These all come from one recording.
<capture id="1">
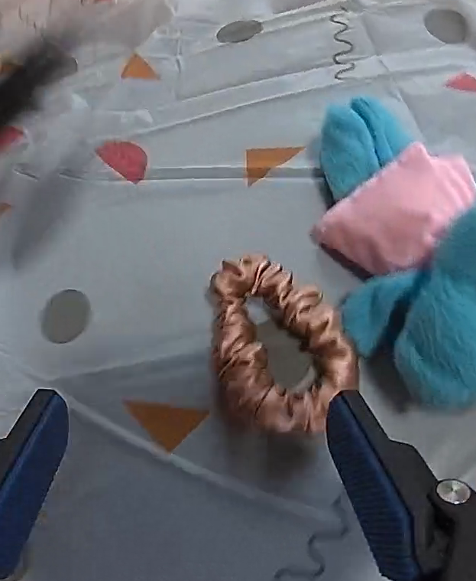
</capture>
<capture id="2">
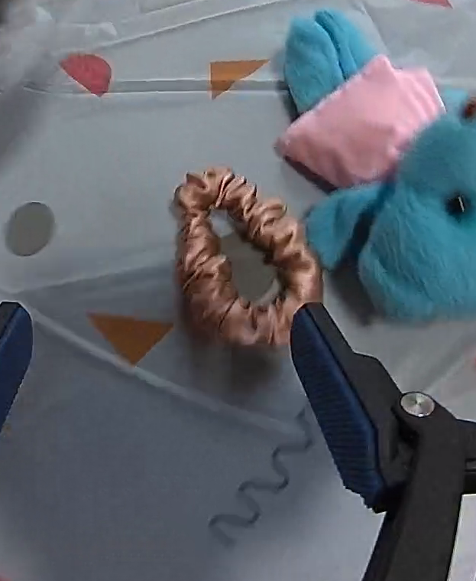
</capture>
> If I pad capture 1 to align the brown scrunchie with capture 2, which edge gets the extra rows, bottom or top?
Bottom
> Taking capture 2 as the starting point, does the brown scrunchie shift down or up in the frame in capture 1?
Down
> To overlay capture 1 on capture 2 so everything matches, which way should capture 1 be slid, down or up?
Up
